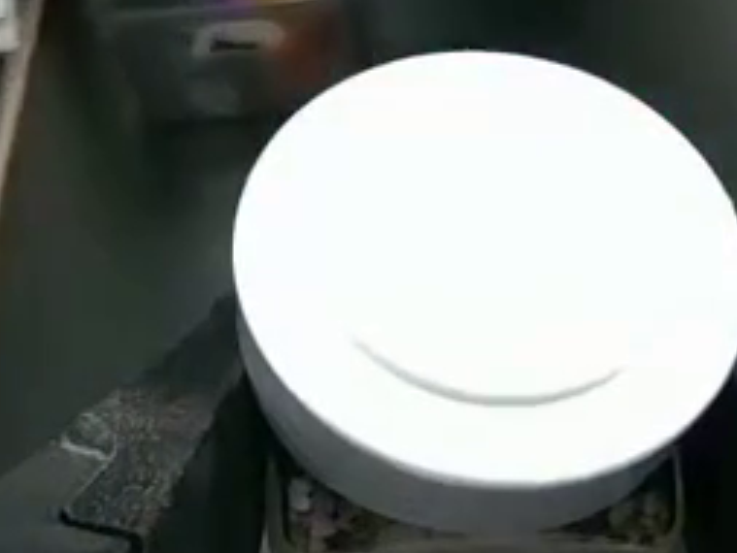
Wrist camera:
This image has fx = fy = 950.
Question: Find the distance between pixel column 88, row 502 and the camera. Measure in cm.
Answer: 6.5

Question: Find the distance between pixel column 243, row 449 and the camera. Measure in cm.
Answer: 7.5

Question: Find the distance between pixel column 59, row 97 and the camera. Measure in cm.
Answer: 54.8

